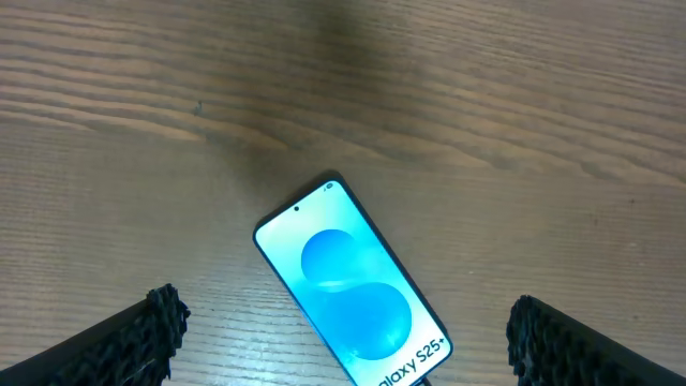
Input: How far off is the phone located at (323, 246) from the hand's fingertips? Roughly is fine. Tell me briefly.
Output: Something like 15 cm.
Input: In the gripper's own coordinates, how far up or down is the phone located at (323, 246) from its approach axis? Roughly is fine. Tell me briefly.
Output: The gripper should go 7 cm down.
